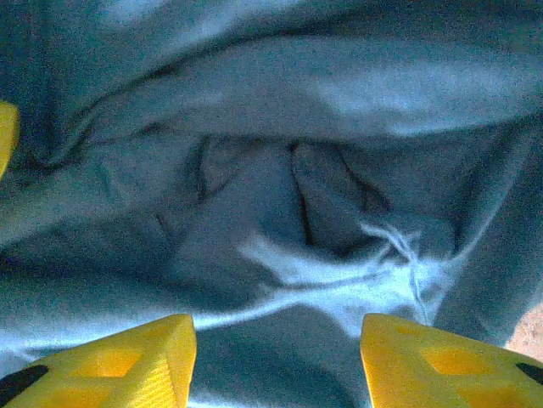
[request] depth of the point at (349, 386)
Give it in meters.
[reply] Approx. 0.151 meters
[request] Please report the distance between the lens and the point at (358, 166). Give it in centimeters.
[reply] Approx. 13.7 centimeters
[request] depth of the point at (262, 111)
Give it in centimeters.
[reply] Approx. 12.5 centimeters
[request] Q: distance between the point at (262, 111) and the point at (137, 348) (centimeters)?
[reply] Approx. 9.0 centimeters
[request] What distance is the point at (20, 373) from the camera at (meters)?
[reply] Approx. 0.062 meters
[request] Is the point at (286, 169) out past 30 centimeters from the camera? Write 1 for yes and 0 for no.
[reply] 0
